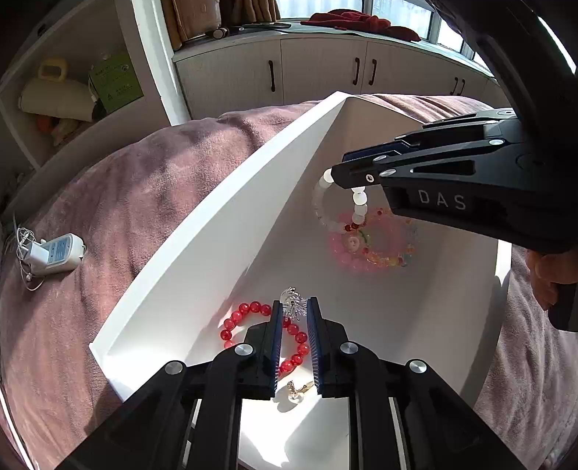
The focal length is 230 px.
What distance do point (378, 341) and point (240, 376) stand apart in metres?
0.145

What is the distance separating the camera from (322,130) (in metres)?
0.177

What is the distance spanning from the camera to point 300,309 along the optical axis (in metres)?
0.123

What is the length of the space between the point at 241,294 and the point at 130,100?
44.6 centimetres

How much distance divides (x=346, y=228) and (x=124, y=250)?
0.815 ft

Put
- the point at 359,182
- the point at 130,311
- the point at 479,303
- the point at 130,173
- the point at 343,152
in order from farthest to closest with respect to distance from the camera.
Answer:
1. the point at 130,173
2. the point at 343,152
3. the point at 479,303
4. the point at 359,182
5. the point at 130,311

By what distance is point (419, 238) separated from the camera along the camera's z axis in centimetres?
21.0

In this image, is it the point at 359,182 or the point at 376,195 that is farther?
the point at 376,195

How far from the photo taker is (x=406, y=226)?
0.216 metres

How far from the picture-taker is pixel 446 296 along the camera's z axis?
0.571 ft

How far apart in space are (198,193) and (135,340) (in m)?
0.184

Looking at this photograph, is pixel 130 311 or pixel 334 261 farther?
pixel 334 261

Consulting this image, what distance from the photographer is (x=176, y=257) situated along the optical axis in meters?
0.107

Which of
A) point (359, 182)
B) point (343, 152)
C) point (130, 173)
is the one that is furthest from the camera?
point (130, 173)

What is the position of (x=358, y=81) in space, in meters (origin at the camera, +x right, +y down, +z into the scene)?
(0.288, -0.653, 0.762)

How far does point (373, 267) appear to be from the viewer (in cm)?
19.6

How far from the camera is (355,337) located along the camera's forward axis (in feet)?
0.559

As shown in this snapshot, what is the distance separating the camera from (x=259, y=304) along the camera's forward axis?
187 millimetres

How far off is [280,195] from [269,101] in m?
0.759

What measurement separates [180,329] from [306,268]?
0.119m

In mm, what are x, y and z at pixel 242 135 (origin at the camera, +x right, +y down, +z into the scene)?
(-67, -143, 300)

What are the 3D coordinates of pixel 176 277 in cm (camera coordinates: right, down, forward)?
(-6.3, 2.3, 11.3)

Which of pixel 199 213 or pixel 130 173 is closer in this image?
pixel 199 213
